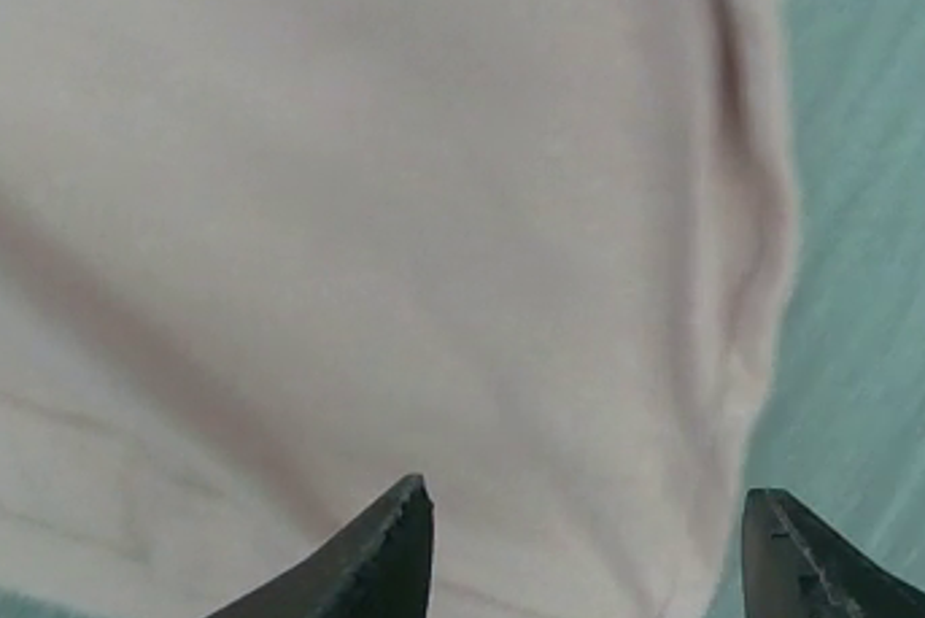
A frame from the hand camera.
Compared with the fingertips, the fabric at pixel x=276, y=130 sits off to the side by 2.5 in to the left.
Looking down the gripper's axis, the fingertips are behind the fabric at pixel x=276, y=130 by 3.6 in.
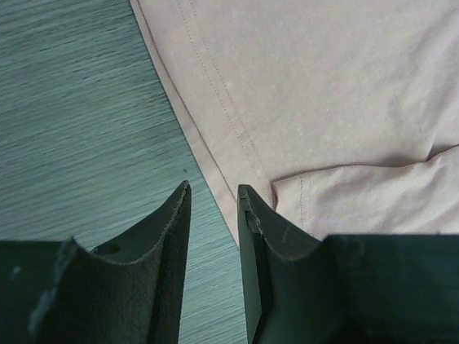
Compared with the fingertips, the fabric at pixel x=321, y=74 sits off to the side by 2.6 in to the right.
Looking down the gripper's axis, the fingertips are behind the fabric at pixel x=321, y=74 by 3.3 in.
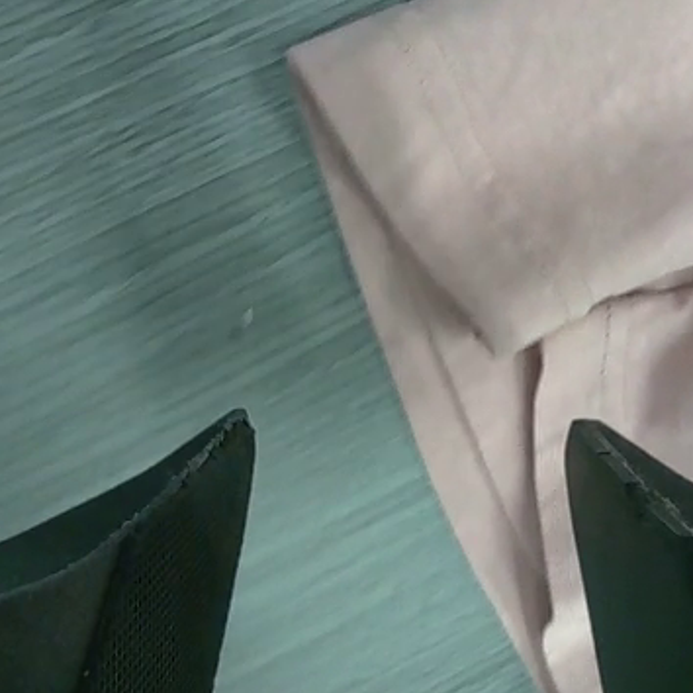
Compared with the fingertips, the white cloth at pixel x=690, y=177 sits off to the side by 2.5 in to the right.
Looking down the gripper's axis, the fingertips are behind the white cloth at pixel x=690, y=177 by 2.4 in.
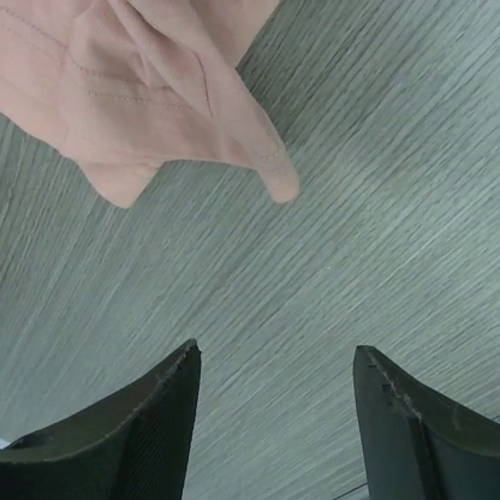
Compared with the fingertips, the fabric at pixel x=130, y=84 sits off to the side by 2.1 in to the left.
Looking down the gripper's axis, the fingertips are behind the fabric at pixel x=130, y=84 by 3.3 in.
